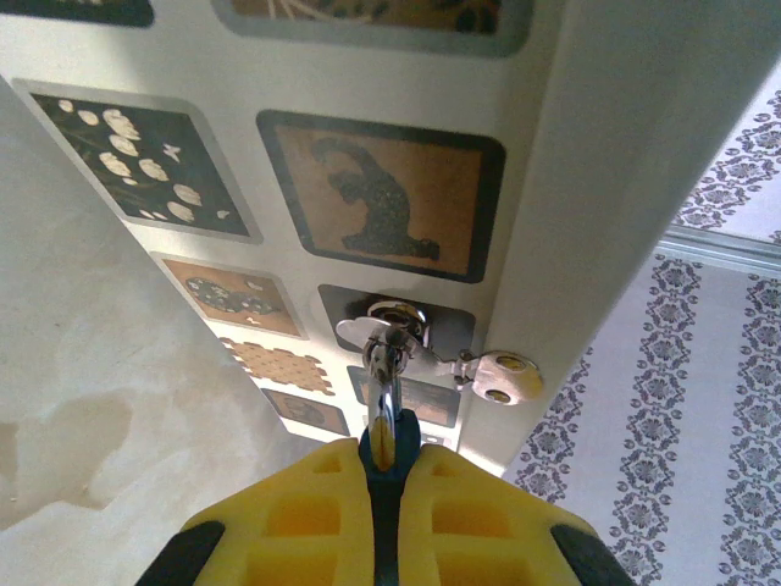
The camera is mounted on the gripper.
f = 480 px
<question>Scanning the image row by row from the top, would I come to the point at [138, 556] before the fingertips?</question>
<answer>no</answer>
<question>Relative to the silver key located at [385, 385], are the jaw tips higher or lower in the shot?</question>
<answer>lower</answer>
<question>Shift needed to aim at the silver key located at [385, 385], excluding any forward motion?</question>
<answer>left 0.0 in, up 0.9 in</answer>
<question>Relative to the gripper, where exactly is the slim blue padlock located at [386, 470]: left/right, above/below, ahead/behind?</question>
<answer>left 0.0 in, up 0.4 in, back 0.4 in</answer>
